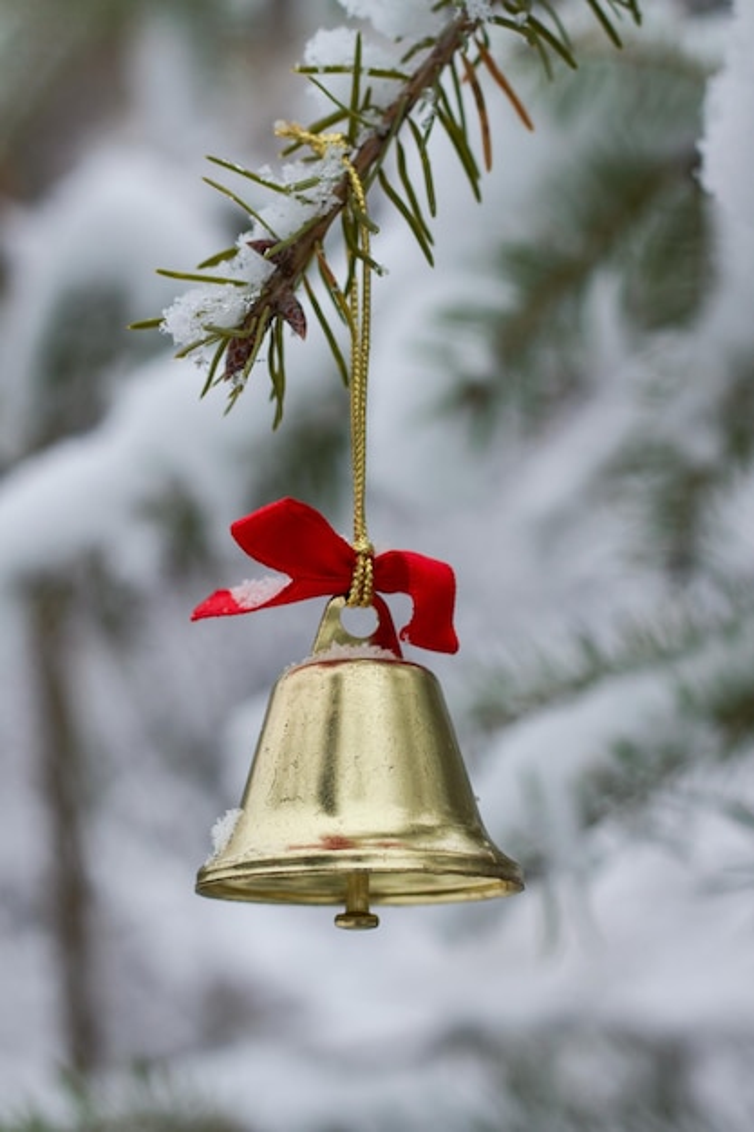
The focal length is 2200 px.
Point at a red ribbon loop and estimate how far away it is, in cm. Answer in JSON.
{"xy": [333, 572], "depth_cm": 28.3}
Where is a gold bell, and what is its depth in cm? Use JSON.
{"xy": [357, 794], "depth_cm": 28.5}
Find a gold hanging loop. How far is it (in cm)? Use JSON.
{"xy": [358, 362], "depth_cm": 27.5}
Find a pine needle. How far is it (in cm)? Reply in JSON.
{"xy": [480, 111], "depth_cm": 27.9}
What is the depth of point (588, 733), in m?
0.379
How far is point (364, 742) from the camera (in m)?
0.290
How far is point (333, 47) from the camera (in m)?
0.278
